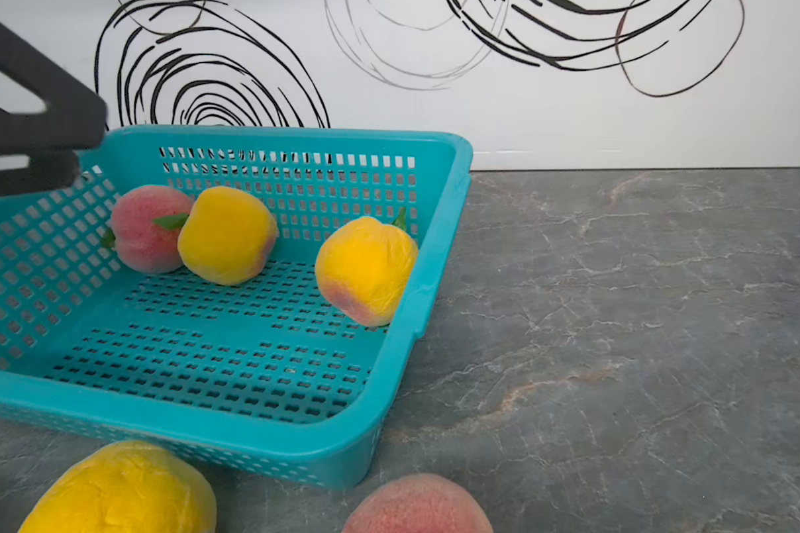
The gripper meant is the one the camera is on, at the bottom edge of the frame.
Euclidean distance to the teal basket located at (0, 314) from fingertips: 16 in
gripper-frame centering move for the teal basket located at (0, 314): 13 in to the left, then 4 in down
